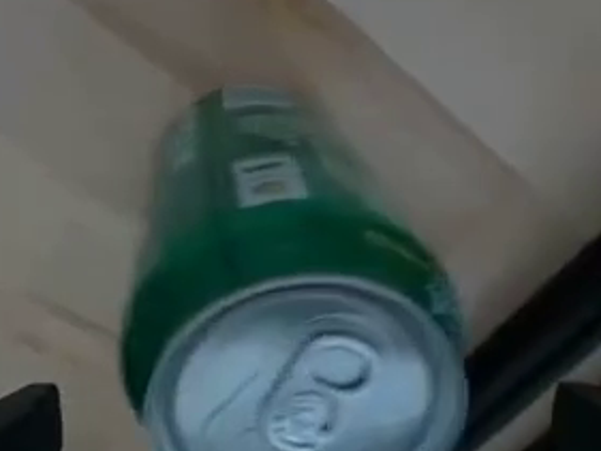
How far does the green can at 294,370 lie from the point of view of this shot? In centimeters, please. Answer in a sentence.
=> In camera coordinates, the green can at 294,370 has a depth of 11.1 cm.
The point at 298,193 and the point at 11,216: which is further from the camera? Answer in a sentence.
=> Of the point at 298,193 and the point at 11,216, the one farther from the camera is the point at 11,216.
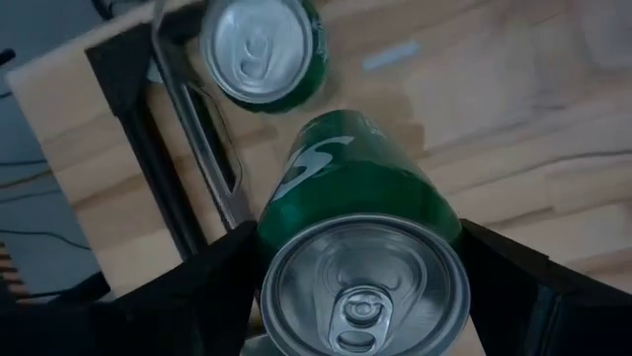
How far does the point at 526,256 lie from the point of view of this shot? In centimeters, please. Answer in a sentence.
=> In camera coordinates, the point at 526,256 has a depth of 7.6 cm.
The point at 374,66 and the green can at 360,202: which is further from the camera? Answer in a sentence.
=> Of the point at 374,66 and the green can at 360,202, the one farther from the camera is the point at 374,66.
